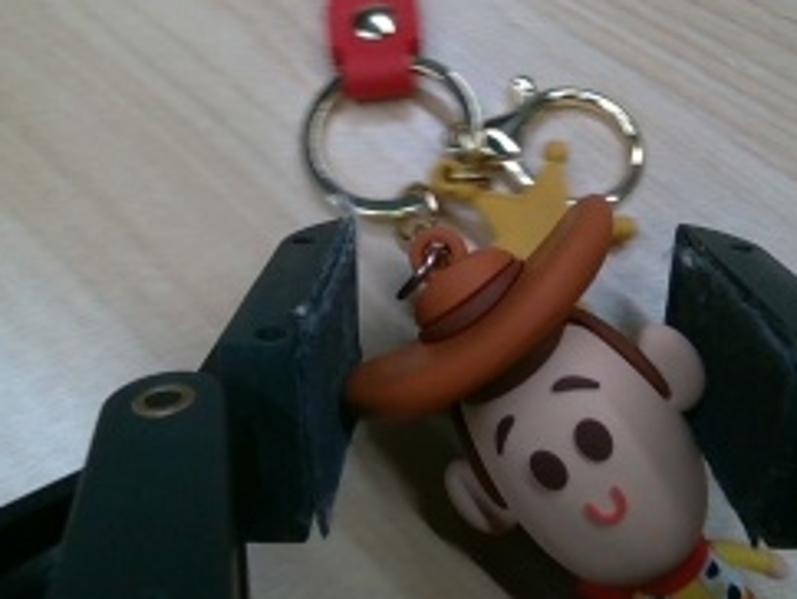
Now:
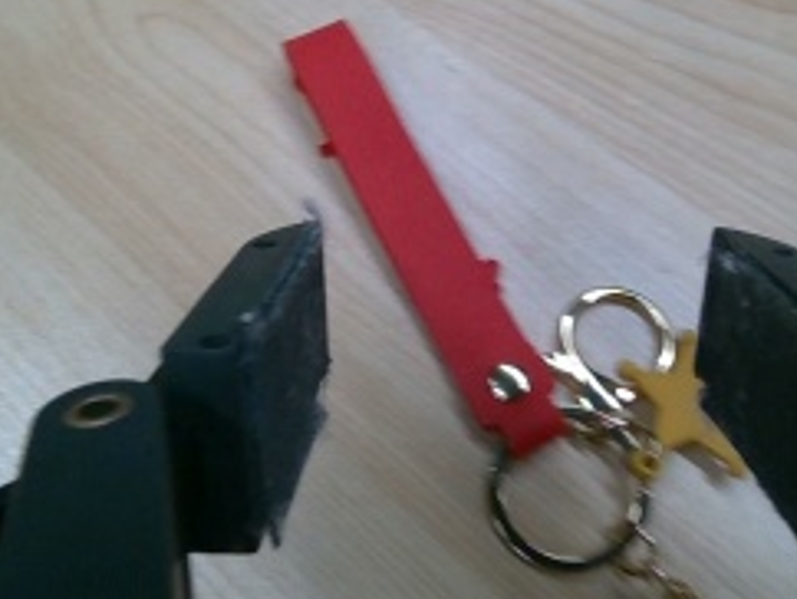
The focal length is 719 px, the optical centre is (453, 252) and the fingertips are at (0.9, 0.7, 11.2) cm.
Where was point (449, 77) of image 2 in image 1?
[512, 36]
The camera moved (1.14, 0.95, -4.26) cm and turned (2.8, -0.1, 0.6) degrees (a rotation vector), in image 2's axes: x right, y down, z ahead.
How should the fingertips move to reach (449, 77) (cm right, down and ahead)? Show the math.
Match in image 1: (512, 36)
Lens distortion: small
With the camera's turn undone = (512, 36) rotated by (-2.8, 0.1, -0.6) degrees = (510, 73)
Parallax in x = 510 − 449 = 61 px
Pixels from centre = 510 − 453 = 57 px
Depth = (focal length × move right − pixels from centre × move ahead) ÷ parallax = (719 × 1.14 − 57 × (-4.26)) ÷ 61 = (819.66 − (-242.82)) ÷ 61 = 1062.48 ÷ 61 = 17.4 cm
Right of the camera = (x − centre x) × depth ÷ focal length = (449 − 453) × 17.4 ÷ 719 = -0.1 cm
Down from the camera = (y − centre y) × depth ÷ focal length = (77 − 252) × 17.4 ÷ 719 = -4.2 cm
From the fingertips = (right, down, depth) − fingertips = (-0.1, -4.2, 17.4) − (0.9, 0.7, 11.2) = (-1.0, -4.9, 6.2) cm
If I closed now, would that point be between the fingertips? no
